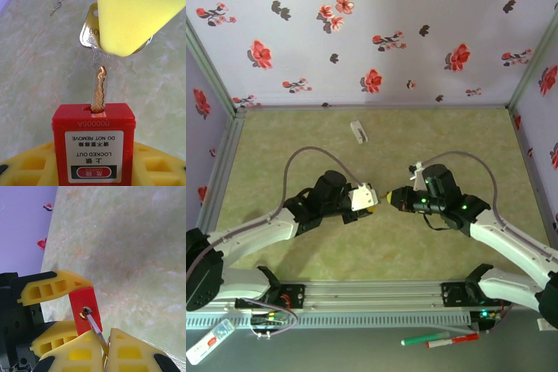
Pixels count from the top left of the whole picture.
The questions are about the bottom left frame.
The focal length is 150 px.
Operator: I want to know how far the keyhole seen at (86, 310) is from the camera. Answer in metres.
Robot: 0.121 metres
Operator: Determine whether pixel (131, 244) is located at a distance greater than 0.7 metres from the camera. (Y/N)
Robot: N
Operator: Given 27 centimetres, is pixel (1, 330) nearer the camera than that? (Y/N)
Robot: Y
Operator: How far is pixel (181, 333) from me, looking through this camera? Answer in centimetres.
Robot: 21.0 centimetres
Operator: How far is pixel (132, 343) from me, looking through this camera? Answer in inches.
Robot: 2.8 inches
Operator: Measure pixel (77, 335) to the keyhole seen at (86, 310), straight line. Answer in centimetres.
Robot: 3.5 centimetres
